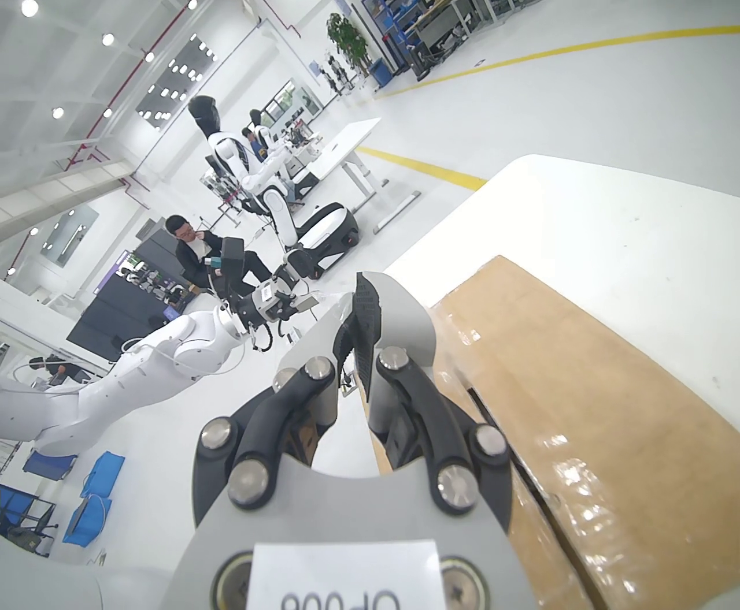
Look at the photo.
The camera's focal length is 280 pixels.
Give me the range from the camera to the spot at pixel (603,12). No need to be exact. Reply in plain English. 205 cm or so.
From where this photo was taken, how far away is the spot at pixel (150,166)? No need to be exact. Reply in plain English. I'd estimate 585 cm.
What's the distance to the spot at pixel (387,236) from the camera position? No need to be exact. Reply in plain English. Roughly 210 cm from the viewpoint.
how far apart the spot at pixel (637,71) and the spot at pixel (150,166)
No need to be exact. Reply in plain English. Just about 786 cm.
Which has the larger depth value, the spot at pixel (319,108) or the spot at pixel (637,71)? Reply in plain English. It's the spot at pixel (319,108).
